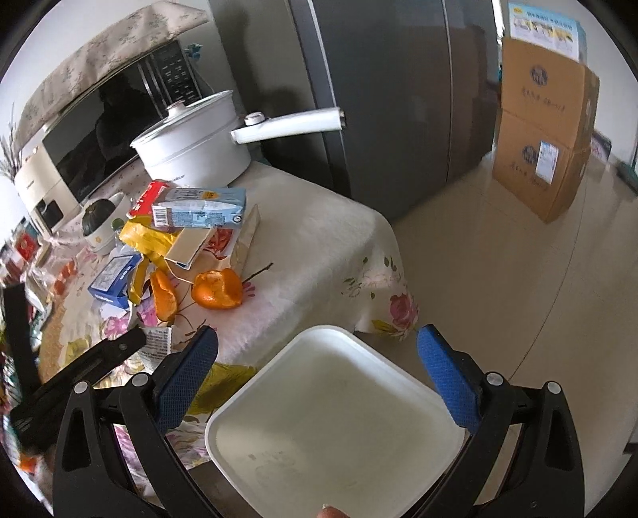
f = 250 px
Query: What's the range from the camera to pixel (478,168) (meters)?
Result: 0.823
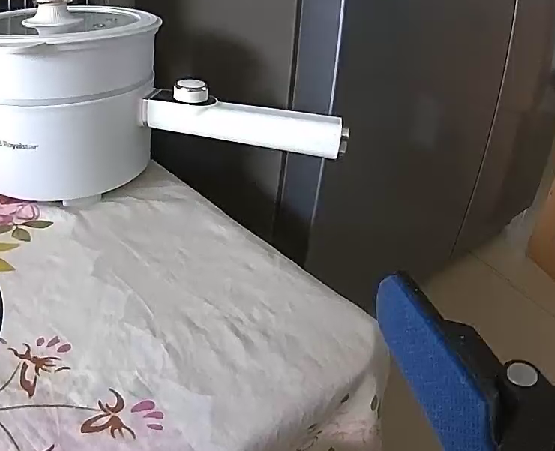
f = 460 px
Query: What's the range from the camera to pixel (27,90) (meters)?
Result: 0.351
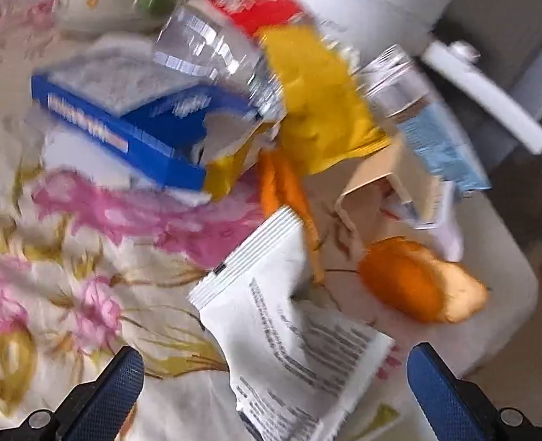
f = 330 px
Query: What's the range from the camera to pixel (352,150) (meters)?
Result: 0.204
